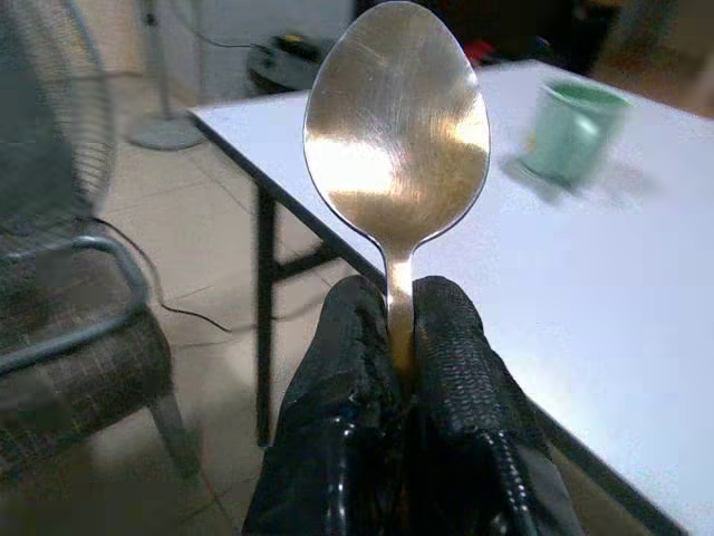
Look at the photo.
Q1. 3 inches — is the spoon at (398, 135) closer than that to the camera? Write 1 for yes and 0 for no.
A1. 0

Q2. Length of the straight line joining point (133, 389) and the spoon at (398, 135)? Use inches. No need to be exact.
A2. approximately 23 inches

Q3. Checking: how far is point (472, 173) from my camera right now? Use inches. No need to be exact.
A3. approximately 4 inches

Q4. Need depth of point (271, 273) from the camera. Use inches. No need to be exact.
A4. approximately 24 inches

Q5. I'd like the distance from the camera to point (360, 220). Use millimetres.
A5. approximately 113 millimetres

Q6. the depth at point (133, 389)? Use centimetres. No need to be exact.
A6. approximately 57 centimetres

